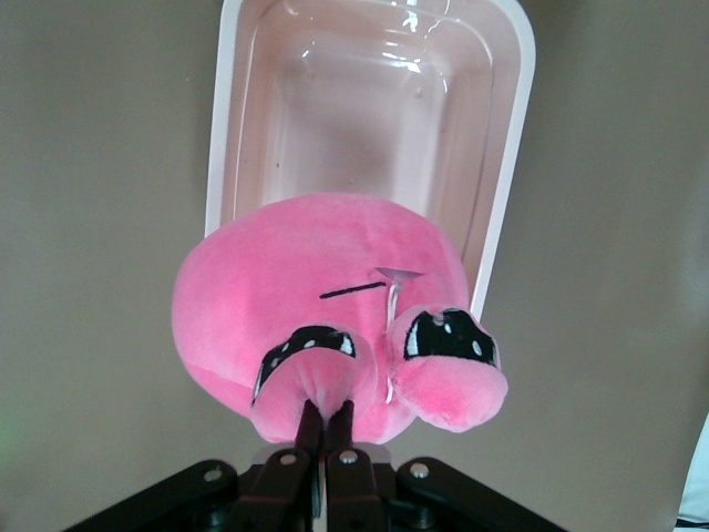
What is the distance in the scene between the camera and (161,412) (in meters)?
0.532

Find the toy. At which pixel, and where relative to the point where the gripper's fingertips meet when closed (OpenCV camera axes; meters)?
(321,299), offset (-0.006, -0.045, 0.035)

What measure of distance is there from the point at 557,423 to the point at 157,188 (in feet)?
1.907

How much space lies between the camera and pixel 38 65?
424mm

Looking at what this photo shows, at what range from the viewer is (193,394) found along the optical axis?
52.7 cm

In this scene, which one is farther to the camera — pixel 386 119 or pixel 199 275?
pixel 386 119

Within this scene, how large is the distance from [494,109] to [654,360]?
1.389 ft

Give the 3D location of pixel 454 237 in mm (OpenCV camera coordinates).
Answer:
(98, -30, 432)

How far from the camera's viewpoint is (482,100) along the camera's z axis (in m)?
0.394

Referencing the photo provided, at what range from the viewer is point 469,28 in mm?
380

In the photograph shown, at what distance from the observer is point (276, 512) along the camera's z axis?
89mm

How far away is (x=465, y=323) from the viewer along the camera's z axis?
0.607 ft

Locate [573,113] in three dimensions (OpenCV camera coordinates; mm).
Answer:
(239, -171, 471)

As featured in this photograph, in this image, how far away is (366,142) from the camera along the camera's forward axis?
459 mm

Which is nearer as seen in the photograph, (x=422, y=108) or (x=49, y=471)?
(x=422, y=108)

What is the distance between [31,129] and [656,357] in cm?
78.3

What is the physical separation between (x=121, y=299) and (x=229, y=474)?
0.452 m

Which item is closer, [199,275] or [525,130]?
[199,275]
